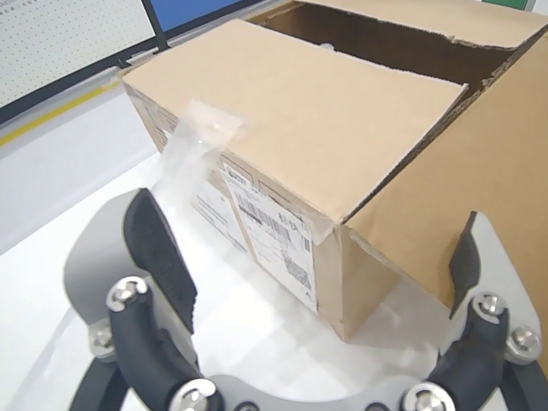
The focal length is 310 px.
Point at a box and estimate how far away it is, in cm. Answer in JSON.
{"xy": [442, 107], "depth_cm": 16.1}
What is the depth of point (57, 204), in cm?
130.9
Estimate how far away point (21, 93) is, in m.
1.763
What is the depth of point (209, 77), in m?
0.229
